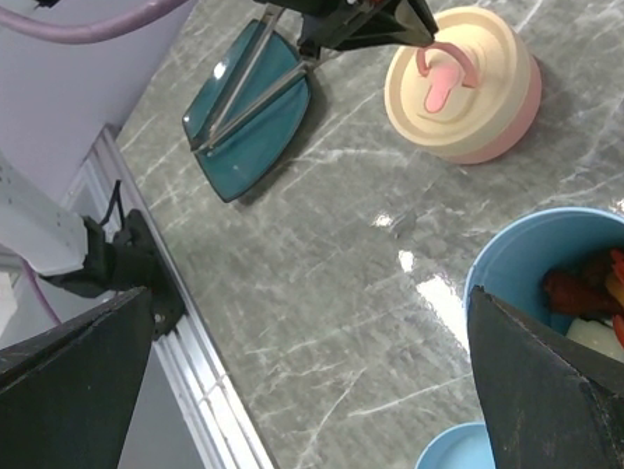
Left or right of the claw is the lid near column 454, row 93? right
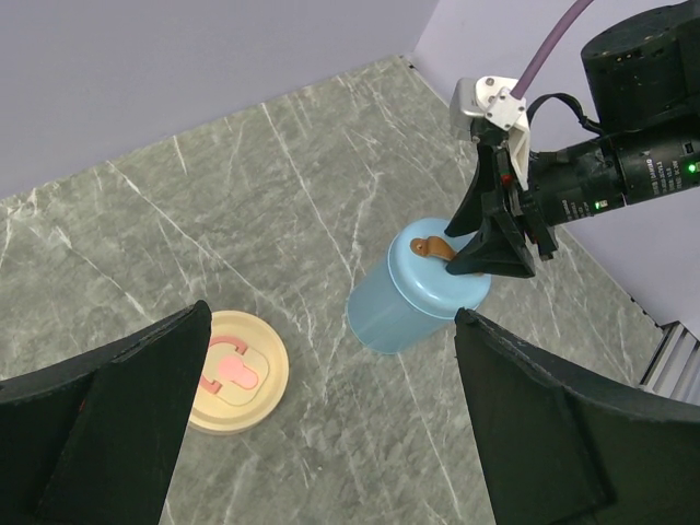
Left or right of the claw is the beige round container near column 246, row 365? left
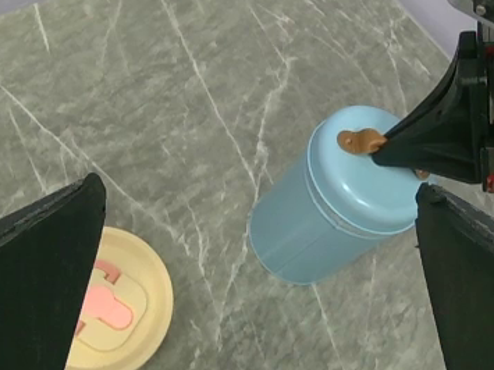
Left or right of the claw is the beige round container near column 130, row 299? left
